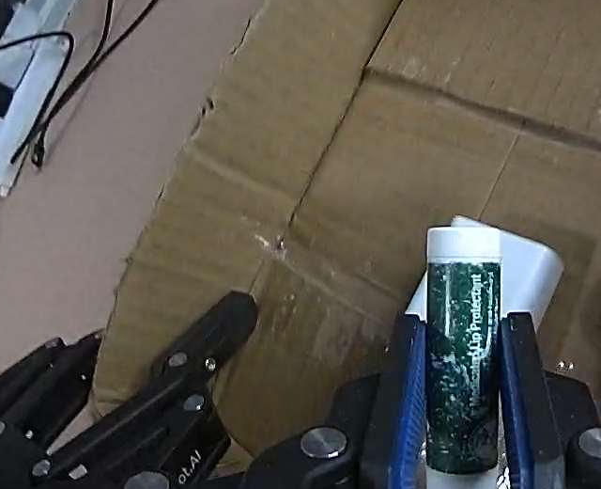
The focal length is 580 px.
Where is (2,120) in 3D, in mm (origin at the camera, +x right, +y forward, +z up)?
(-262, 444, 93)

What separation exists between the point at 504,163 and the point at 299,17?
94 millimetres

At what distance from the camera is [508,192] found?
184 mm

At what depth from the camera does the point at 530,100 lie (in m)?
0.184

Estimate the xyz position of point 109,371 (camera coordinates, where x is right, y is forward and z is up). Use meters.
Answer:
(-0.076, 0.213, -0.049)

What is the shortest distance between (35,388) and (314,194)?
14.0 centimetres

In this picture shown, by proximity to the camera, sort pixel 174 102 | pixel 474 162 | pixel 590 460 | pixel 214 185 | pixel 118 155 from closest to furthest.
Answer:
pixel 590 460, pixel 474 162, pixel 214 185, pixel 174 102, pixel 118 155

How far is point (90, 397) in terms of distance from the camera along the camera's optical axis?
8.29 inches

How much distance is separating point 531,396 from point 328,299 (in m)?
0.137

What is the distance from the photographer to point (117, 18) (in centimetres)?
40.9

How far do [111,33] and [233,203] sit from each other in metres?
0.263

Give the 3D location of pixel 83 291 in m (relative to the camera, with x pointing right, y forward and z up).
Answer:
(-0.137, 0.344, -0.031)

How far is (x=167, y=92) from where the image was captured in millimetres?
332

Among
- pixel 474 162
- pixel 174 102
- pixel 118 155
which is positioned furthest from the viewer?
pixel 118 155

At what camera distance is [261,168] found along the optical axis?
0.225m

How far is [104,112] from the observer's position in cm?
37.8

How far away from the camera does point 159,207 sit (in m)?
0.204

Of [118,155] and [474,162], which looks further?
[118,155]

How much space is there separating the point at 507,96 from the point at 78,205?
288 mm

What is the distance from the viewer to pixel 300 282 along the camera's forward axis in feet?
0.757

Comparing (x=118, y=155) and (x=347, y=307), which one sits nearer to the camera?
(x=347, y=307)

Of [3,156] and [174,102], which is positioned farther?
[3,156]

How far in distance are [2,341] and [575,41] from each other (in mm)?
434
